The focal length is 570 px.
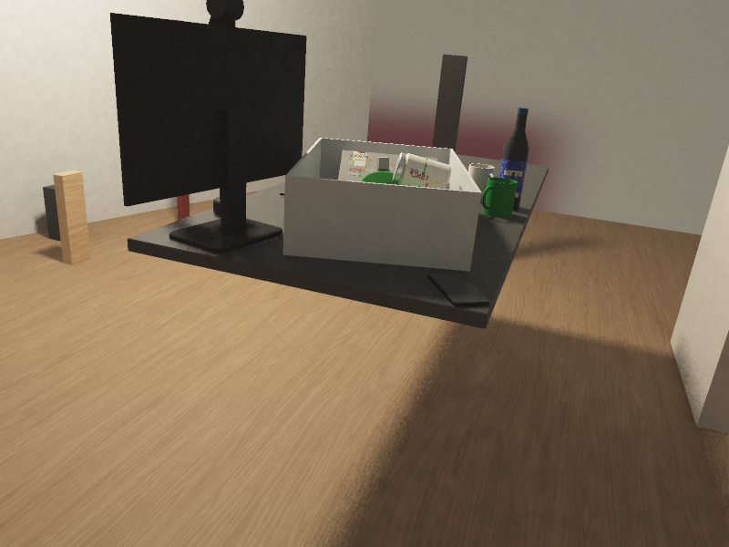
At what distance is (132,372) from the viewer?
241.1 cm

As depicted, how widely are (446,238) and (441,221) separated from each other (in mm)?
38

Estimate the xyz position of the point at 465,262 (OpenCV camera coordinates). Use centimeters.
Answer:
(21.3, -2.4, 121.3)

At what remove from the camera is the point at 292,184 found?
1171 millimetres

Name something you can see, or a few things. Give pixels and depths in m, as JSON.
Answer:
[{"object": "mug", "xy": [499, 197], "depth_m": 1.658}, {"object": "bottle", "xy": [516, 155], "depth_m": 1.715}, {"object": "jar", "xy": [421, 172], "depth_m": 1.409}, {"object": "monitor", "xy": [206, 117], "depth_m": 1.177}]

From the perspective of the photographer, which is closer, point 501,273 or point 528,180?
point 501,273

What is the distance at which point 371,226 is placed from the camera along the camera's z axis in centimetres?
119.5

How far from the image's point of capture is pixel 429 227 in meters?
1.190

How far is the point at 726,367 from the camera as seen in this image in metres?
2.242

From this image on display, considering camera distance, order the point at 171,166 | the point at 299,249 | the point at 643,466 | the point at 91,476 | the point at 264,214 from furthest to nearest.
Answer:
the point at 643,466 > the point at 91,476 > the point at 264,214 > the point at 299,249 > the point at 171,166

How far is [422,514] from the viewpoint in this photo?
1.782m

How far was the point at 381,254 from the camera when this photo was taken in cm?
121.6

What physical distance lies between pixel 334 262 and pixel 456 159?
0.539m

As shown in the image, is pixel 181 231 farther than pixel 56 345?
No

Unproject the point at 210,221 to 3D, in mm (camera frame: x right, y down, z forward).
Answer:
(-370, -123, 1376)

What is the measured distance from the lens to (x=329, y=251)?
1218mm

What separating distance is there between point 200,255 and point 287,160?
1.232 feet

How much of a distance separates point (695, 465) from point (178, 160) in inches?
82.15
